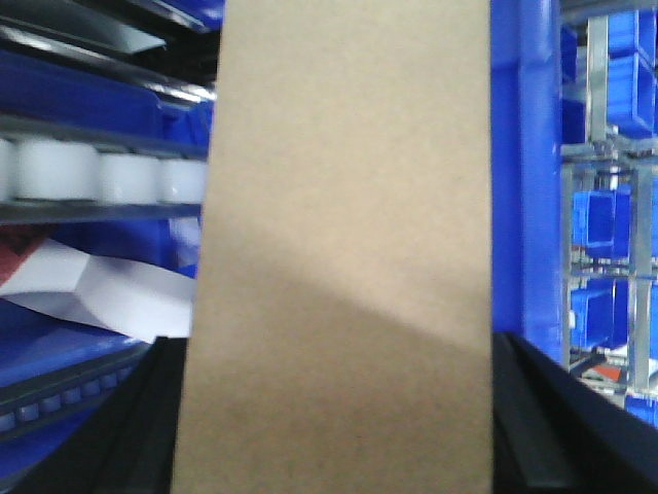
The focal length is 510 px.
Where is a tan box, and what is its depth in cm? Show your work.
Position in the image: (344, 206)
Edge pixels: (203, 247), (490, 247)
Apparent size = 490 - 203 = 287 px
Actual size ~ 5.1 cm
Depth = focal length * actual size / apparent size = 510 * 5.1 / 287 = 9.1 cm
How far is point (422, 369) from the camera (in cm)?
8.4
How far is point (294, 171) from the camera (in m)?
0.090
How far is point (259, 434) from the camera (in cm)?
8.3
